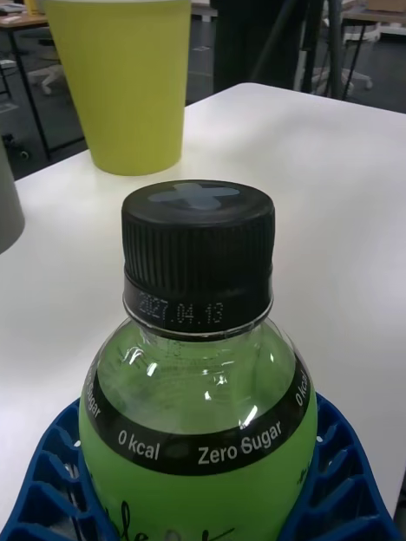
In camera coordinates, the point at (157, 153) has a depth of 541 millimetres.
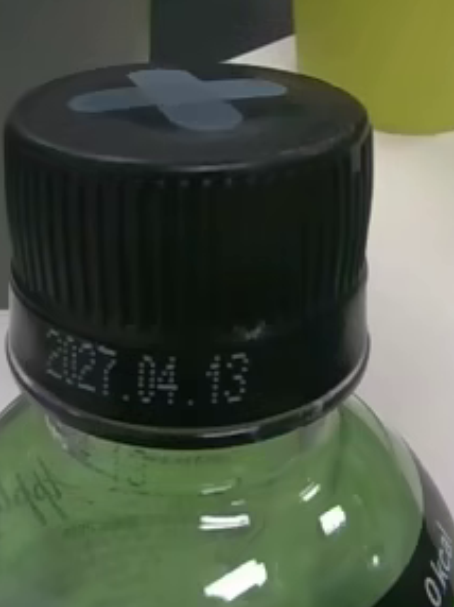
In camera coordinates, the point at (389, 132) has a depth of 581 millimetres.
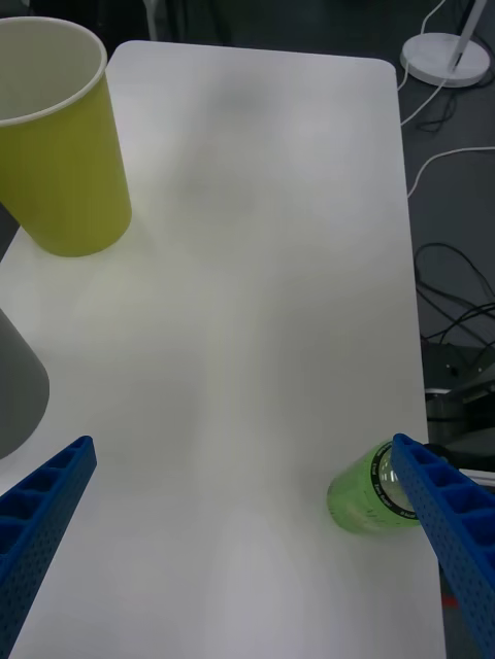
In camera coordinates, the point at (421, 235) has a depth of 1609 millimetres.
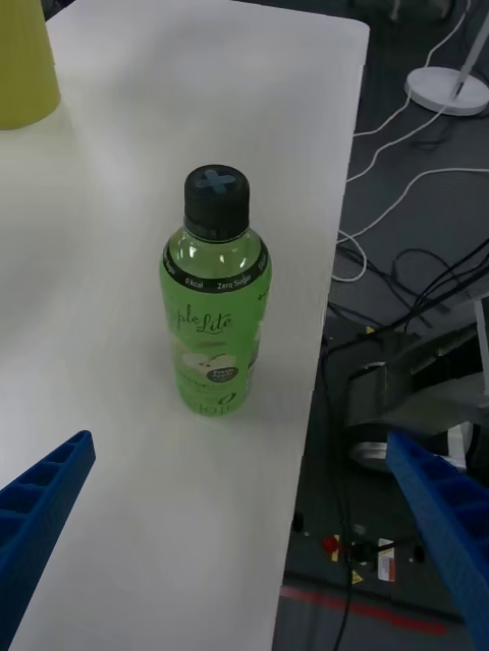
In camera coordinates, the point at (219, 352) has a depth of 243 millimetres.
